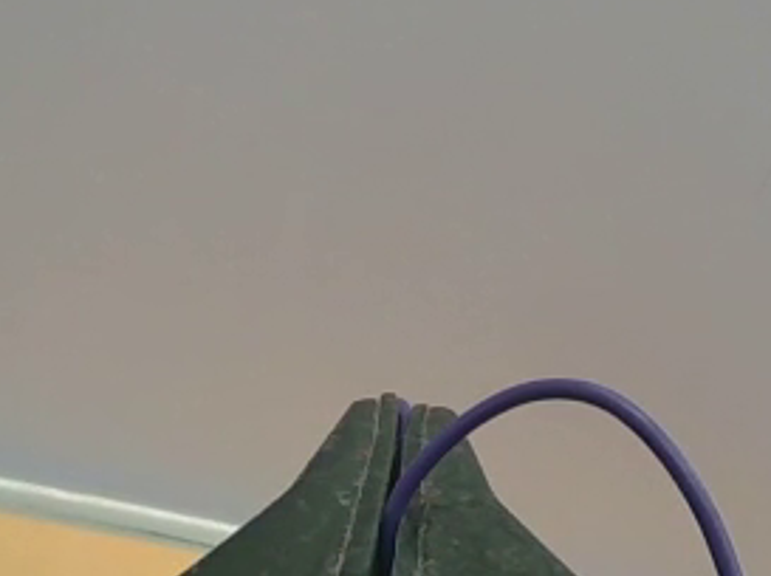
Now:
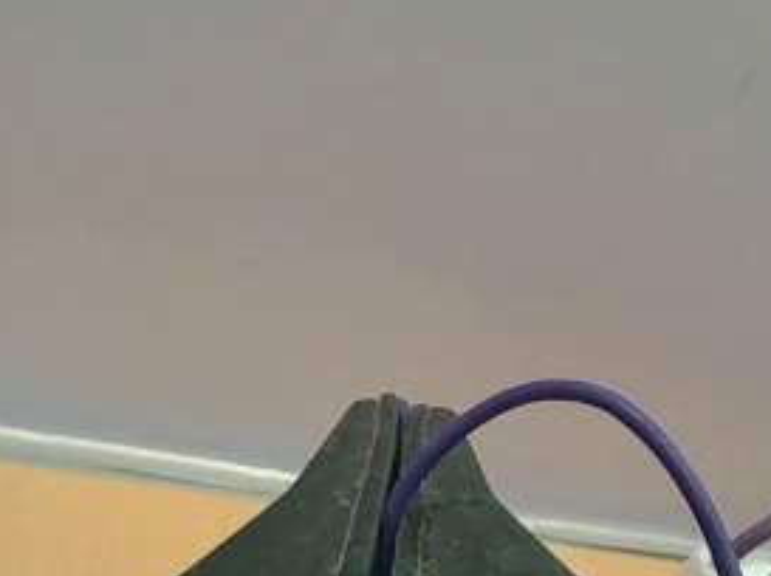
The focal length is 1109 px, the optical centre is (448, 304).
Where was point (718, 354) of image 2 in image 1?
[738, 431]
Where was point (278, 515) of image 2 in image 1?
on the gripper
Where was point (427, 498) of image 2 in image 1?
on the gripper
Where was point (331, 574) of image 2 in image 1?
on the gripper
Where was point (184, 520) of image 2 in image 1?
out of view
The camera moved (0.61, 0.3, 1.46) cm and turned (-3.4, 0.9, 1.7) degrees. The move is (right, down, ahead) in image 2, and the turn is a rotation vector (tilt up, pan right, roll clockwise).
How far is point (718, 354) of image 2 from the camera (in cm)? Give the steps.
Match in image 1: (738, 431)
Lens distortion: small
Without the rotation = (738, 431) rotated by (3.4, -0.9, -1.7) degrees = (721, 356)
Disparity in x = 721 - 718 = 3 px, too small to triangulate
Estimated depth: about 74.7 cm
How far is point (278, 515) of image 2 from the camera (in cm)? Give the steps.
Match in image 1: it moves with the camera, so can't triangulate
Estimated depth: about 10.1 cm
